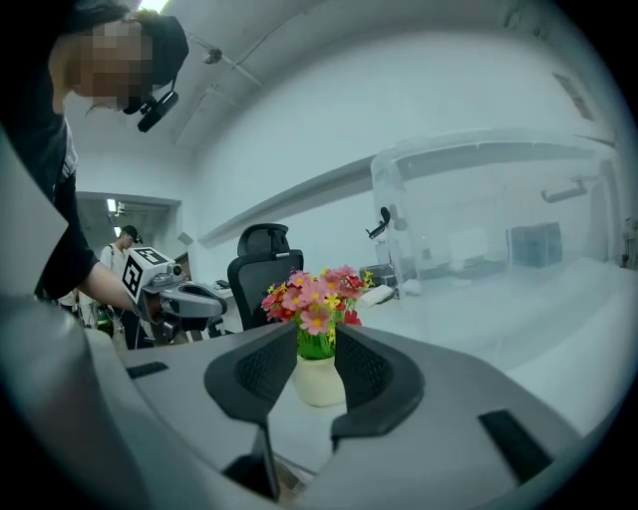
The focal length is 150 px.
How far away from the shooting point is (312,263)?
1.196 metres

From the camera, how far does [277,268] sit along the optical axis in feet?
2.534

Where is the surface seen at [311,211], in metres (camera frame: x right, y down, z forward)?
(-0.032, -0.320, 1.178)

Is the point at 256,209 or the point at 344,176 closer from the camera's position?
the point at 344,176

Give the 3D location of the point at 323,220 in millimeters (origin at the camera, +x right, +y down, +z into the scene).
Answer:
(61, -238, 1134)

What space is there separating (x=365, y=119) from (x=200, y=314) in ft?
4.116

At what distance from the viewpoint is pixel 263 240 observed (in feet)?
2.413

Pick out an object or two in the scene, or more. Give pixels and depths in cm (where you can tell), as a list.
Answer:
- flowers (314, 295): 17.6 cm
- clear plastic box (478, 209)

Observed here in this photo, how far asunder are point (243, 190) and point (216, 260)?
1.118m

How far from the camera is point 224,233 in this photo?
173.6 cm

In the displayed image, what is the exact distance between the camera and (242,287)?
0.594m

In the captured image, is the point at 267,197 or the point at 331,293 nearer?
the point at 331,293

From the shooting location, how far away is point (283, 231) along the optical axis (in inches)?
32.53

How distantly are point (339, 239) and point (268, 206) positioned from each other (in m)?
0.748

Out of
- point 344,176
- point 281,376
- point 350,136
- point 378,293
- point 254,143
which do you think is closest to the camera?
point 281,376

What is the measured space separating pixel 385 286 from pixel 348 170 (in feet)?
2.609

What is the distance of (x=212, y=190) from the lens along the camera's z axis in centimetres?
161.0

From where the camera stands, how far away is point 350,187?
3.355 ft
